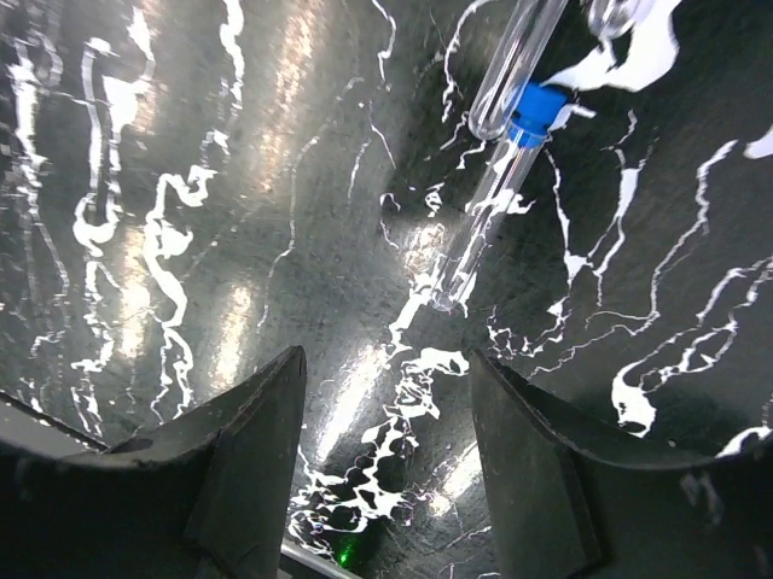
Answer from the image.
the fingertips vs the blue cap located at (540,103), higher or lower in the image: Lower.
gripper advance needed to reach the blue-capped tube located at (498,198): 5.3 cm.
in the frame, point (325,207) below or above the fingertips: Above.
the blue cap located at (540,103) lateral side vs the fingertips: Right.
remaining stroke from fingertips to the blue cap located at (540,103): 5.2 cm.
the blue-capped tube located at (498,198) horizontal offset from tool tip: Right: 4.0 cm.
